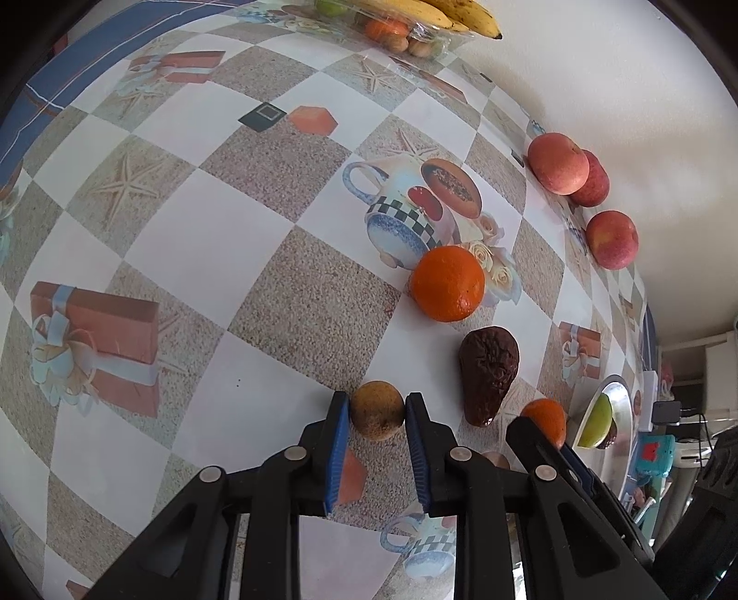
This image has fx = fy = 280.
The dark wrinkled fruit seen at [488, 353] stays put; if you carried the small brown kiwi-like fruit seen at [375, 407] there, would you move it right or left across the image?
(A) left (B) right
(B)
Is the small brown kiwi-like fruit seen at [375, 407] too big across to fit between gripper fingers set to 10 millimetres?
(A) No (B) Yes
(B)
